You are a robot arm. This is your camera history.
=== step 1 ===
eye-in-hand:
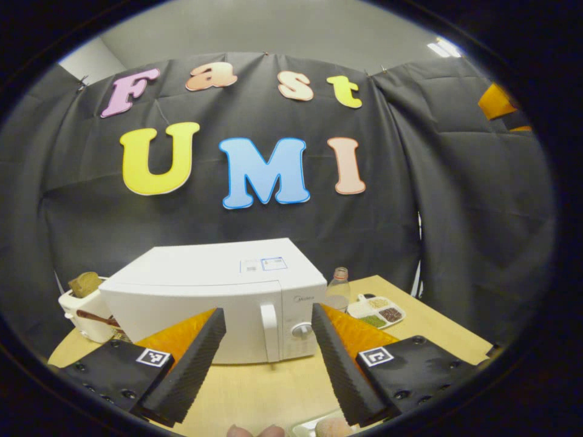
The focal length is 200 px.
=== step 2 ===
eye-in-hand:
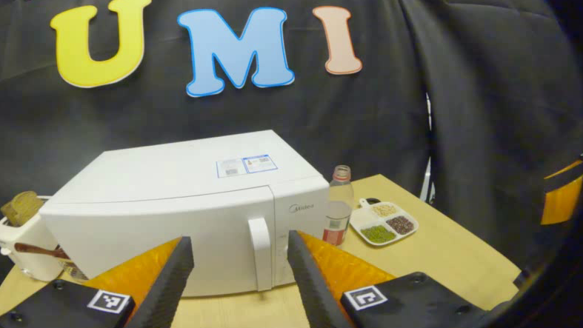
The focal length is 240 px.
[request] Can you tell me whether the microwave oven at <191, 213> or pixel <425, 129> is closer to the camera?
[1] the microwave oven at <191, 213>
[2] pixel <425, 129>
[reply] [1]
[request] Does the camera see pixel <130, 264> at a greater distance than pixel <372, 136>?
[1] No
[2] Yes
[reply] [1]
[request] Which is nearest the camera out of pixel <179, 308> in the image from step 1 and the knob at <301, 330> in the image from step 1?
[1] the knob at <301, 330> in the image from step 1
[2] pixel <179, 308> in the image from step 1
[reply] [2]
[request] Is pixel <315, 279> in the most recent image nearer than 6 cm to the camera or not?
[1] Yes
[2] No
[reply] [2]
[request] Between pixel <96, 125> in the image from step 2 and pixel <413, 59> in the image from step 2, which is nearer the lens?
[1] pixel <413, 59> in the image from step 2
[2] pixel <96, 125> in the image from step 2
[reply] [2]
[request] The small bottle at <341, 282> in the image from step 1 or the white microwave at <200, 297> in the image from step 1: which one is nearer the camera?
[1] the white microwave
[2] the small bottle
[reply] [1]
